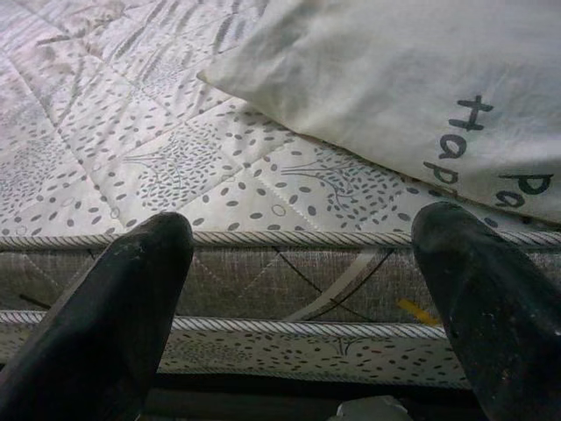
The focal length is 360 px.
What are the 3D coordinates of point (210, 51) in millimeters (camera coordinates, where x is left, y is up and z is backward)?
(89, 197, -439)

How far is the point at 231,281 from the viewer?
0.805 feet

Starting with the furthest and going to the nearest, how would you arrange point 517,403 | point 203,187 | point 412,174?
1. point 203,187
2. point 412,174
3. point 517,403

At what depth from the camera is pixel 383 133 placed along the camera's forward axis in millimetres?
241

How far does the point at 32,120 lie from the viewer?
392 mm

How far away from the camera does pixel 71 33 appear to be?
566mm

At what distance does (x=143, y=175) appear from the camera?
29.6 centimetres

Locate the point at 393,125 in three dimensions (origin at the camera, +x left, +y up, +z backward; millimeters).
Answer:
(-71, 55, -229)

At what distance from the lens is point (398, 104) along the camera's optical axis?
0.716 feet

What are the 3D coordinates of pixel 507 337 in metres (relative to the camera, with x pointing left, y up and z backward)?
(-0.039, -0.022, -0.062)

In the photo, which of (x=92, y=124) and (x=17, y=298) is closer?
(x=17, y=298)

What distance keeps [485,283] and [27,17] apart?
86.6 centimetres

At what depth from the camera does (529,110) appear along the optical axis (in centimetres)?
16.4

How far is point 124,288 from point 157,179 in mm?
240

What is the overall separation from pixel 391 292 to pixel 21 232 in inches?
11.00

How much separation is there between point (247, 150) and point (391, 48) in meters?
0.137

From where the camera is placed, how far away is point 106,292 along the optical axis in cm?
6.2

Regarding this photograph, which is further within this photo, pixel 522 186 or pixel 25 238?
pixel 25 238

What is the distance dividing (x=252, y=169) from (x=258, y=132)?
47 mm

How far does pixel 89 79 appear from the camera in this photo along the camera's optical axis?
1.435 ft

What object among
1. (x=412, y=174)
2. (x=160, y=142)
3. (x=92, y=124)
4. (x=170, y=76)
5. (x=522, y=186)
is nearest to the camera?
(x=522, y=186)

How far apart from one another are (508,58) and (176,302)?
0.182 metres

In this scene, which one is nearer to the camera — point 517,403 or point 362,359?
point 517,403
